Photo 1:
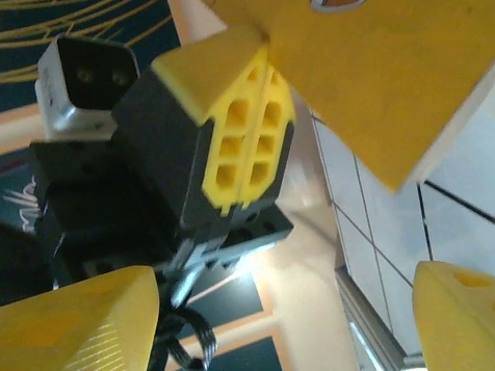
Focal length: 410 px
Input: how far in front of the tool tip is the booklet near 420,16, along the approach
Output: Around 0.034 m
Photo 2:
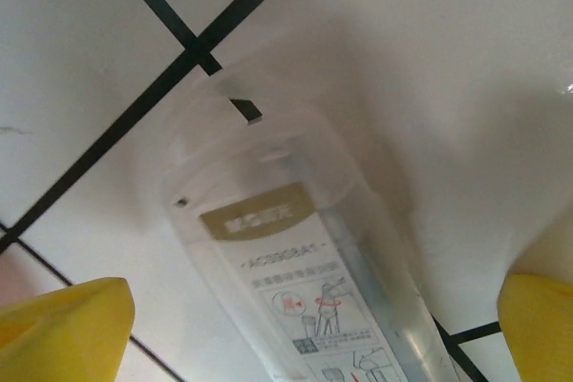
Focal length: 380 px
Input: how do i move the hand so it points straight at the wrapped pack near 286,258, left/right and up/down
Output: Left by 0.006 m, up by 0.017 m
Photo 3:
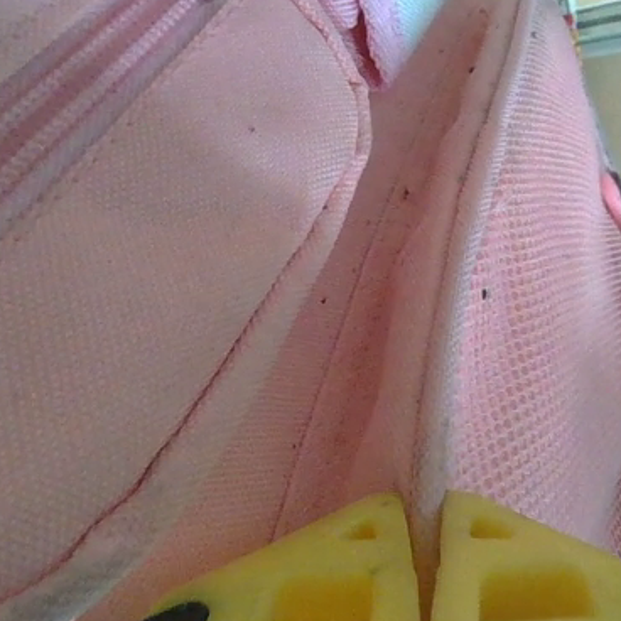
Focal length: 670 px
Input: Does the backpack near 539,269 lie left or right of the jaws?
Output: Right
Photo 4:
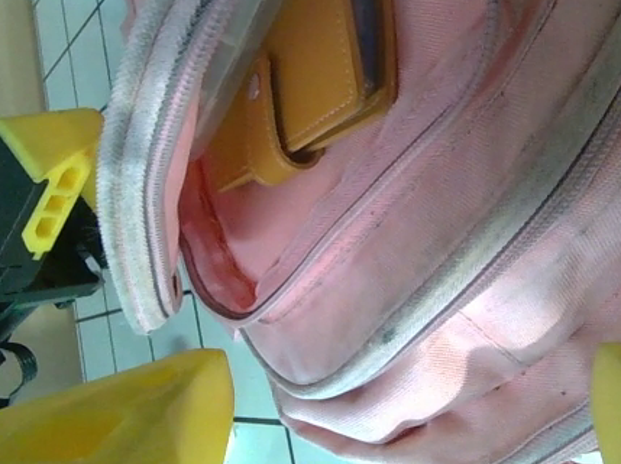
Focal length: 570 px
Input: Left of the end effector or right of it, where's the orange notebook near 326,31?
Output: Left
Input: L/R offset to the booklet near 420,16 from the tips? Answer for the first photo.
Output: Right by 0.033 m
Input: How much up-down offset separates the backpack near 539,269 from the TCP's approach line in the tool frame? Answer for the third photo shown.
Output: Up by 0.018 m
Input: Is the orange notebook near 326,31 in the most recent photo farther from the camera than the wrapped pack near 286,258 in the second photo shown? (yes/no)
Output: Yes
